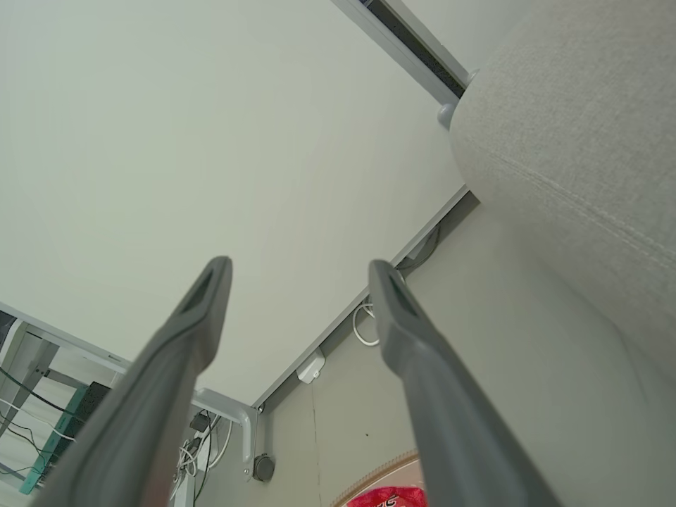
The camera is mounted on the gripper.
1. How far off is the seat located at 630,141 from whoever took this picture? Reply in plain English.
From where the picture was taken, the seat located at 630,141 is about 21.7 cm away.
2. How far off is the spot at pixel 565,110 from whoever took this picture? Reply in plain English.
From where the picture was taken, the spot at pixel 565,110 is about 27.2 cm away.
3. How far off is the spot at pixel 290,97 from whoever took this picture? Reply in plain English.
From where the picture was taken, the spot at pixel 290,97 is about 64.0 cm away.
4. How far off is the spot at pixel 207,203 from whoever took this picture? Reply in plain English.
From where the picture was taken, the spot at pixel 207,203 is about 70.7 cm away.
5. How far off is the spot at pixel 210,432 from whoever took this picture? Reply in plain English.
From where the picture was taken, the spot at pixel 210,432 is about 131.7 cm away.
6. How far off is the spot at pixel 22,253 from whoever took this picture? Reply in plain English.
From where the picture was taken, the spot at pixel 22,253 is about 67.9 cm away.
